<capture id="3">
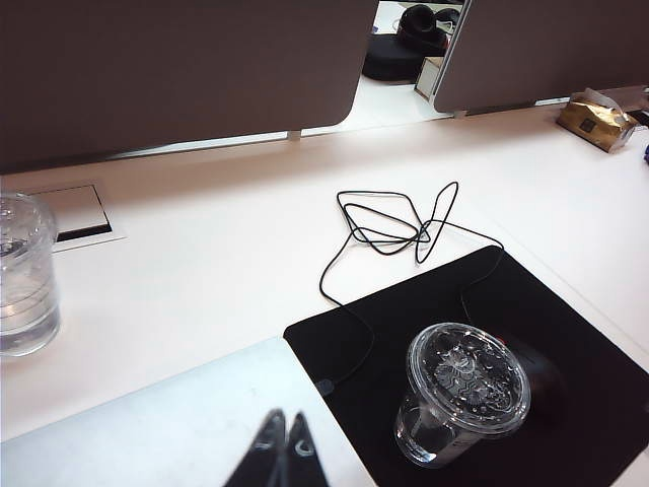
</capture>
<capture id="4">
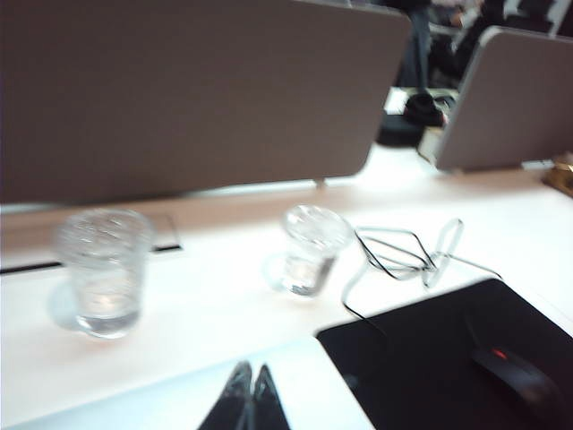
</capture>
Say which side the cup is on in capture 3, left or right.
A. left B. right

B. right

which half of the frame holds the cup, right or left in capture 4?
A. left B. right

A. left

